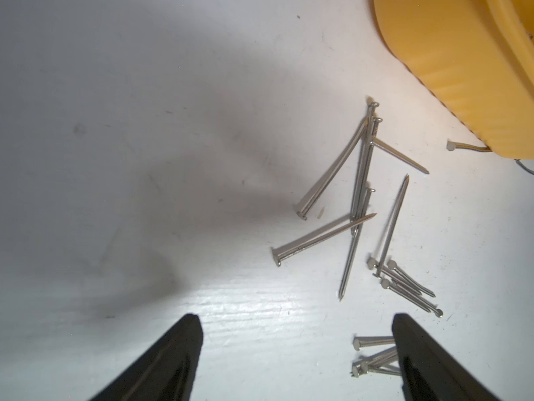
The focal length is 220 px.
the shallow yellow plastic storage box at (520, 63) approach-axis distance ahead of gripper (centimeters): 7.1
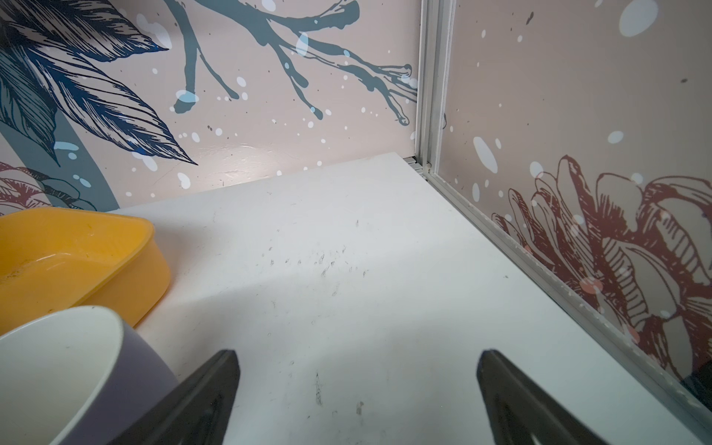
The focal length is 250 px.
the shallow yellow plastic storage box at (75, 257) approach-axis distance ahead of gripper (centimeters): 20.9
